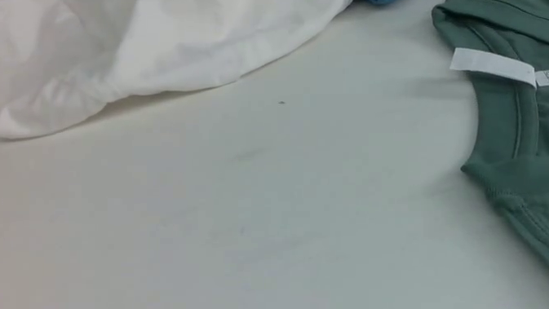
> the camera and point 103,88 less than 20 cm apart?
no
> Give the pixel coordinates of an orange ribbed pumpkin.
not visible
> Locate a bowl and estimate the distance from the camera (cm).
not in view
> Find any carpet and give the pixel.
carpet not visible
